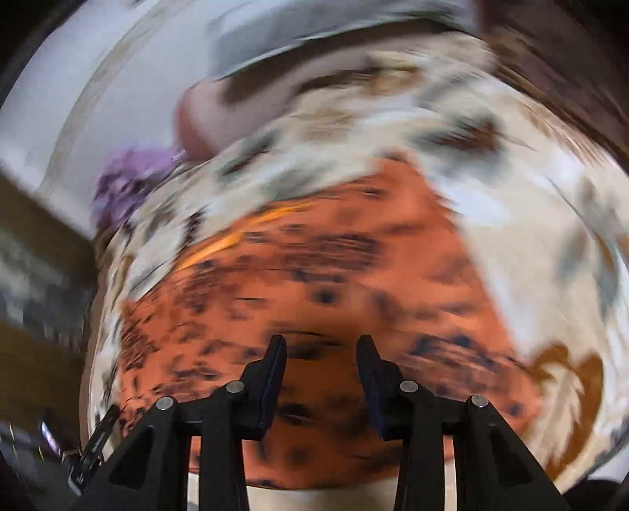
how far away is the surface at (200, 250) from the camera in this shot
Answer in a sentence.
Measured from the camera, the surface at (200, 250) is 286mm away.
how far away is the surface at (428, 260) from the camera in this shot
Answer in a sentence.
Measured from the camera, the surface at (428, 260) is 151mm away.
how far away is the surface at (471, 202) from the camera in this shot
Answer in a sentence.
Measured from the camera, the surface at (471, 202) is 187mm away.
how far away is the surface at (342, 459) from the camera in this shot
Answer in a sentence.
Measured from the camera, the surface at (342, 459) is 120mm away.
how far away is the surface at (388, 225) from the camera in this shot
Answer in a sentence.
Measured from the camera, the surface at (388, 225) is 189mm away.
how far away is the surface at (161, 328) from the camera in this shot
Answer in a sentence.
Measured from the camera, the surface at (161, 328) is 268mm away.
